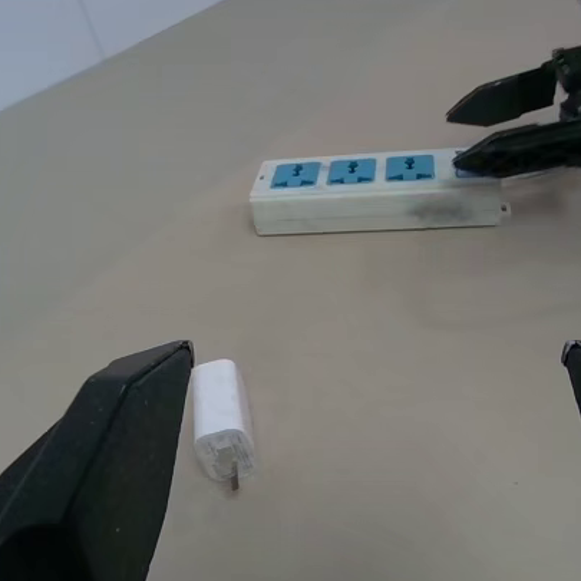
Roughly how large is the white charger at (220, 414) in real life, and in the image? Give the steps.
Real size ≈ 5.9 cm
Endpoints: (213, 362), (229, 481)
Apparent size = sqrt((229 - 213)^2 + (481 - 362)^2) = 120 px
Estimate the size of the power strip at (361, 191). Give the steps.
Real size ≈ 17.1 cm
Endpoints: (250, 196), (499, 186)
Apparent size = sqrt((499 - 250)^2 + (196 - 186)^2) = 249 px
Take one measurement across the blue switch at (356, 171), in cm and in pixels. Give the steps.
Real size ≈ 3.3 cm
Endpoints: (330, 173), (375, 170)
Apparent size = sqrt((375 - 330)^2 + (173 - 170)^2) = 45 px
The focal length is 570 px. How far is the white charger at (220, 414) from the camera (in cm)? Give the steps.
Distance from the camera = focal length * real size / apparent size = 570 * 5.9 / 120 = 28.0 cm
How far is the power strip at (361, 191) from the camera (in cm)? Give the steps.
Distance from the camera = focal length * real size / apparent size = 570 * 17.1 / 249 = 39.1 cm
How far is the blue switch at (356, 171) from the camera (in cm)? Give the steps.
Distance from the camera = focal length * real size / apparent size = 570 * 3.3 / 45 = 41.8 cm
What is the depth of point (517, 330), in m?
0.323
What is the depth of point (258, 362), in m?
0.331
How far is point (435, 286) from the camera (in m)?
0.359
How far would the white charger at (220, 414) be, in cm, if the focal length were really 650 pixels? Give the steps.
Distance from the camera = focal length * real size / apparent size = 650 * 5.9 / 120 = 32.0 cm
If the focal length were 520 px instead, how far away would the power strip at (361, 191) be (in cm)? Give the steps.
Distance from the camera = focal length * real size / apparent size = 520 * 17.1 / 249 = 35.7 cm
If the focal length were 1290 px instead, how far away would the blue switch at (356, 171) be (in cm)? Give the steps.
Distance from the camera = focal length * real size / apparent size = 1290 * 3.3 / 45 = 94.6 cm
